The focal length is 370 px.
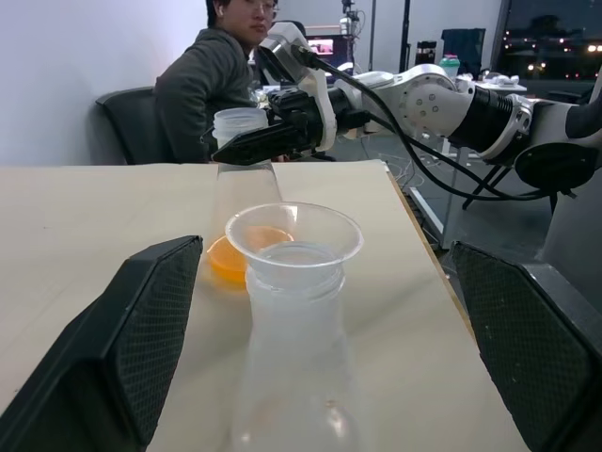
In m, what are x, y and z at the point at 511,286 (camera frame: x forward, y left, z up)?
(0.074, -0.043, -0.012)

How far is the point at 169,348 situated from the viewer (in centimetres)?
7.5

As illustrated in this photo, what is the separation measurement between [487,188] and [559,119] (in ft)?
0.351

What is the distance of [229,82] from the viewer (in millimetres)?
996

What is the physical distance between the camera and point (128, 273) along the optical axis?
0.071 m

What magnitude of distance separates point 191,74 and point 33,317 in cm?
77.3

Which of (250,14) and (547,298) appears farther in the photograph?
(250,14)

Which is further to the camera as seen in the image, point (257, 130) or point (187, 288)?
point (257, 130)

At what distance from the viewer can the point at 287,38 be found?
274 mm

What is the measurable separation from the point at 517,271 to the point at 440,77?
0.942 feet

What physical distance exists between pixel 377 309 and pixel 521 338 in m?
0.250

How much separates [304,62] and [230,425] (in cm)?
25.6

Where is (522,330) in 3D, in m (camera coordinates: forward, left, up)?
(0.070, -0.043, -0.020)

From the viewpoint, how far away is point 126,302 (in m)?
0.063

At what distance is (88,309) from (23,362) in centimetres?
28.0

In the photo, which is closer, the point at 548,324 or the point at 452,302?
the point at 548,324

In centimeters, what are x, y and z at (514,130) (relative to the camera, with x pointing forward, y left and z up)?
(32.0, -18.5, 8.5)

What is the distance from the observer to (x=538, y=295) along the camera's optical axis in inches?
2.64

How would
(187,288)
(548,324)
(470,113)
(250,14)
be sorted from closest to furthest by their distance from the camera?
(548,324), (187,288), (470,113), (250,14)

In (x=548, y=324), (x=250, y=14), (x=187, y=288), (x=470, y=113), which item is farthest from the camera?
(x=250, y=14)

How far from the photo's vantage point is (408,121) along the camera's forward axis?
329 millimetres

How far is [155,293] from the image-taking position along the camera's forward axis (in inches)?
2.75

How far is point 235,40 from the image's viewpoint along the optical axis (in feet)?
3.228
